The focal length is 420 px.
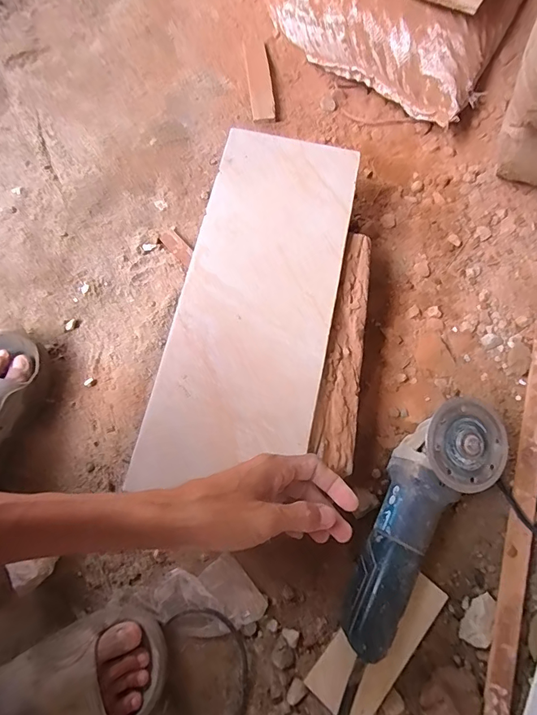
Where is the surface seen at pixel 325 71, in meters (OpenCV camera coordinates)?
(0.104, -0.521, 0.756)

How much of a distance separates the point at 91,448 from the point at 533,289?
2.135ft

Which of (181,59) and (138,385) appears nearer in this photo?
(138,385)

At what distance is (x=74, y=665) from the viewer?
0.43 metres

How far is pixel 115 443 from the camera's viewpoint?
545 mm

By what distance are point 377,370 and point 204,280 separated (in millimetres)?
262

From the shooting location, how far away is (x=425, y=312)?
60.2cm

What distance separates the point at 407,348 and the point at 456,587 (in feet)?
1.00

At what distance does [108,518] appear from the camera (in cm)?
30.0

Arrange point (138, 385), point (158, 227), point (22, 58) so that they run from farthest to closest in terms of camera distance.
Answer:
point (22, 58) → point (158, 227) → point (138, 385)

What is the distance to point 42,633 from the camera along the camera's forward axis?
480 mm

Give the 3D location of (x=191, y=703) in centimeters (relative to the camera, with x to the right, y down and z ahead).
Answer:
(-8.7, 39.5, 47.5)

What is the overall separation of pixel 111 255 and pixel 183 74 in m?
0.40

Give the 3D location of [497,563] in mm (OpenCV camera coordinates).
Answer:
(276, 248, 501)

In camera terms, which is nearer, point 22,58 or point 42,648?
point 42,648

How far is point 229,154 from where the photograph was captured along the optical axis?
0.58 metres

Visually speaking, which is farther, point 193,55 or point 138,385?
point 193,55

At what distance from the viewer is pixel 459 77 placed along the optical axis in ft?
2.02

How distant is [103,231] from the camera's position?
25.51 inches

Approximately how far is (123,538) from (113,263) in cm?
44.4

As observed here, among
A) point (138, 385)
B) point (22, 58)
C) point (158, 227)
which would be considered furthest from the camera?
point (22, 58)

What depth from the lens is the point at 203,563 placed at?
1.680ft

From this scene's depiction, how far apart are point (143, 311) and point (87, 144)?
1.104 ft
